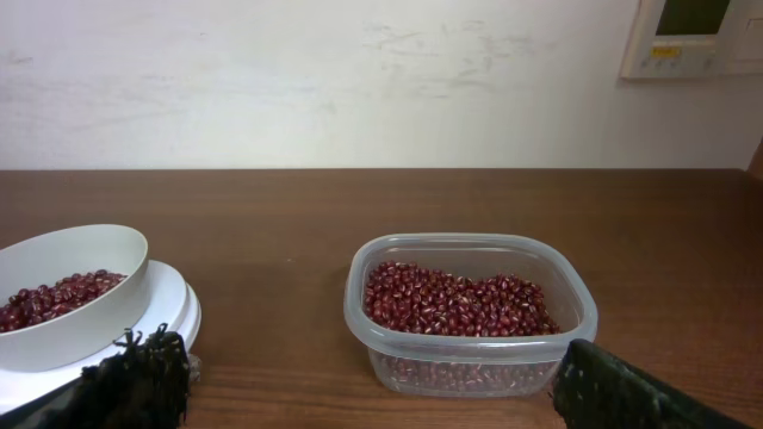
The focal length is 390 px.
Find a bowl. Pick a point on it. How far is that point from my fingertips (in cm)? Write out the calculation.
Where the fingertips would meet: pixel (377, 356), depth ≈ 9.5 cm
Bowl: pixel (433, 365), depth ≈ 24.1 cm
Forward = object depth − fingertip depth = 24.1 − 9.5 = 14.6 cm
Right of the fingertips ≈ 3.5 cm
Down from the fingertips ≈ 6.0 cm
Distance = √(forward² + right² + down²) = √(14.6² + 3.5² + 6.0²) = 16.2 cm
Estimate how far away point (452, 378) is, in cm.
25.0
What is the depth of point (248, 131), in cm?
61.1
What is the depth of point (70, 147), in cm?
63.2
